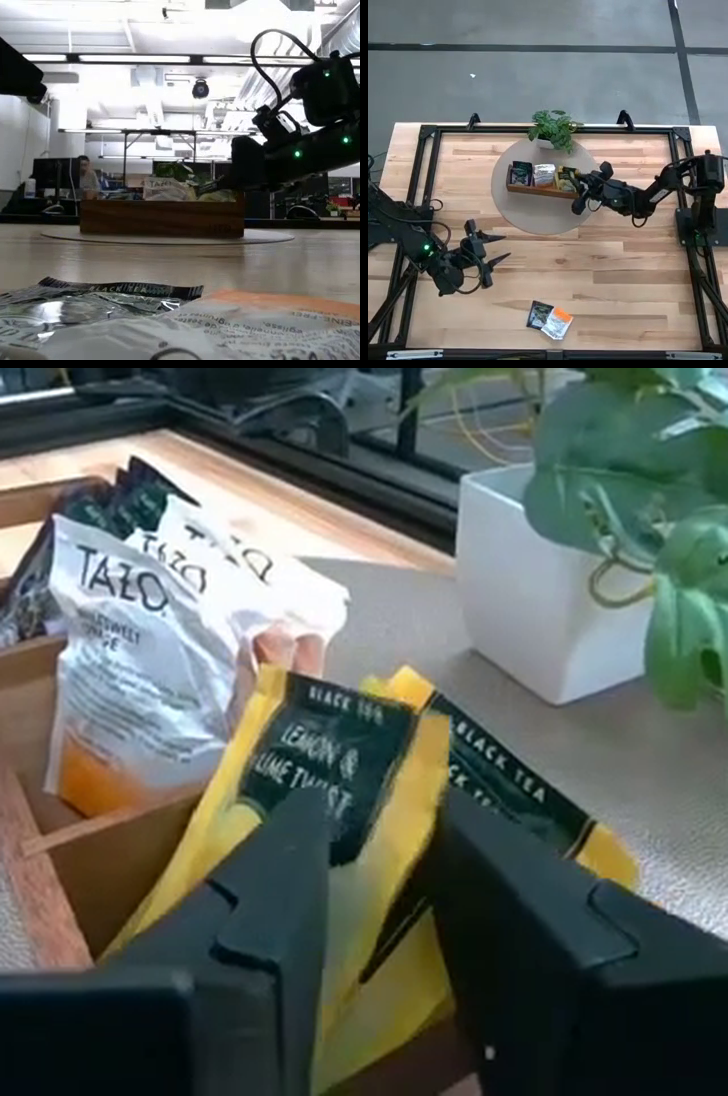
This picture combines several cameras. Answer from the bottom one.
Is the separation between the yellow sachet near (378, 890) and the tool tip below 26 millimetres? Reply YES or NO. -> YES
